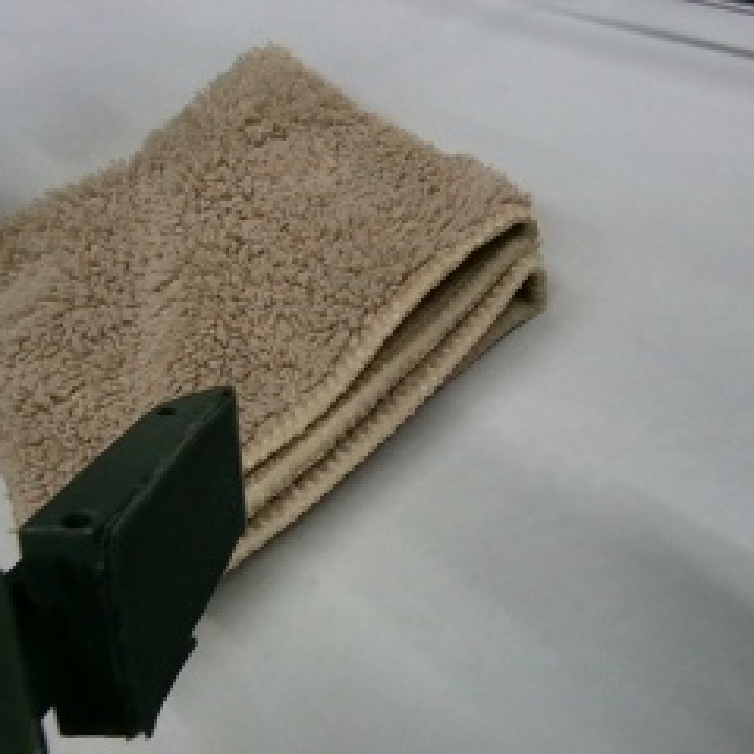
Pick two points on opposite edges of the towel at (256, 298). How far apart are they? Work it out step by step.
True size ≈ 13.0 cm
Endpoints: (0, 472), (463, 158)
Size in the image = √((463 - 0)² + (472 - 158)²) = 559 px
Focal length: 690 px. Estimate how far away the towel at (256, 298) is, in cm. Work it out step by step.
Distance from the camera = focal length × true size / size in the image = 690 × 13.0 / 559 = 16.0 cm
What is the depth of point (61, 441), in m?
0.146
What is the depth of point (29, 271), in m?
0.184
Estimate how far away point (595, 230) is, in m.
0.172
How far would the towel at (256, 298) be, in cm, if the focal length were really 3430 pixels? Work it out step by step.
Distance from the camera = focal length × true size / size in the image = 3430 × 13.0 / 559 = 79.8 cm
